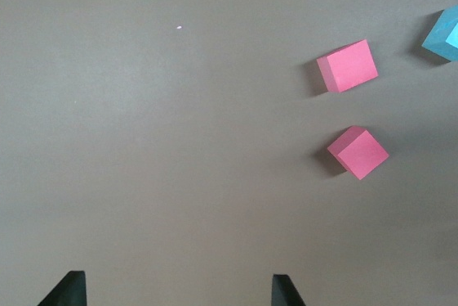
Moving the pink-red block at (358, 152) over to the light blue block at (440, 42) requires a horizontal shift in the frame to the right.
Along the image's vertical axis, the pink-red block at (358, 152) is displaced from the light blue block at (440, 42) in this direction: down.
